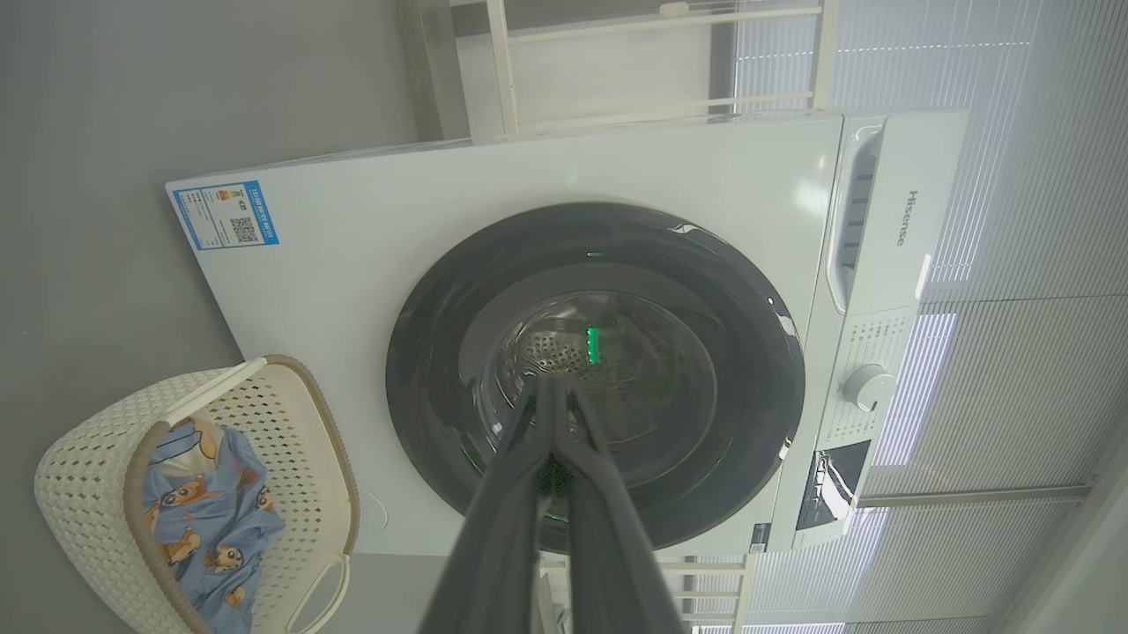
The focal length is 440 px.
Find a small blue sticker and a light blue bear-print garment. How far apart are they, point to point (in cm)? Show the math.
Small blue sticker: at (225, 212), depth ≈ 44.3 cm
Light blue bear-print garment: at (217, 522), depth ≈ 42.4 cm
Gap in the image plane ≈ 31.5 cm
Depth gap = 44.3 − 42.4 = 1.9 cm
Straight-line distance = √(gap in the image plane² + depth gap²) = √(31.5² + 1.9²) = 31.6 cm
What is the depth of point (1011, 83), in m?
0.99
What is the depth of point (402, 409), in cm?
49.5
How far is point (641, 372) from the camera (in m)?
0.53
